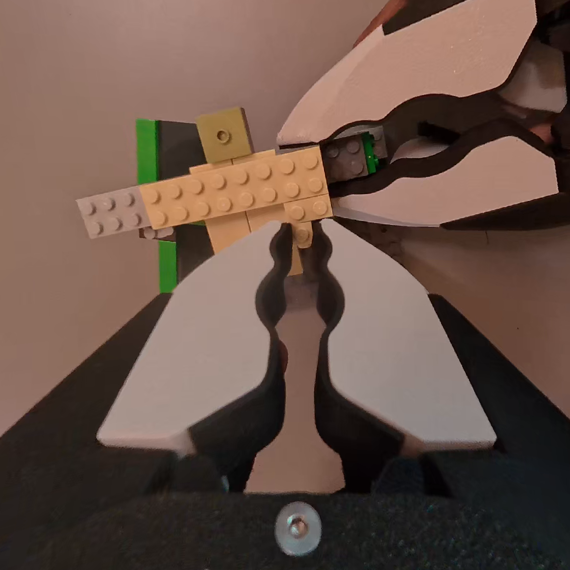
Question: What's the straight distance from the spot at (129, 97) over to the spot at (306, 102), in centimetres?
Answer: 12.9

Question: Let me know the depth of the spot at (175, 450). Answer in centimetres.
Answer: 6.5

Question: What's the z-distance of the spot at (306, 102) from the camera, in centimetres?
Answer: 13.9

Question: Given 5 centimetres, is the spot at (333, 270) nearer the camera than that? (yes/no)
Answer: no

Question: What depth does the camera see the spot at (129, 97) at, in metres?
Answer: 0.218

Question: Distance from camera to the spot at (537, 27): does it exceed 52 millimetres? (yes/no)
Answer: yes

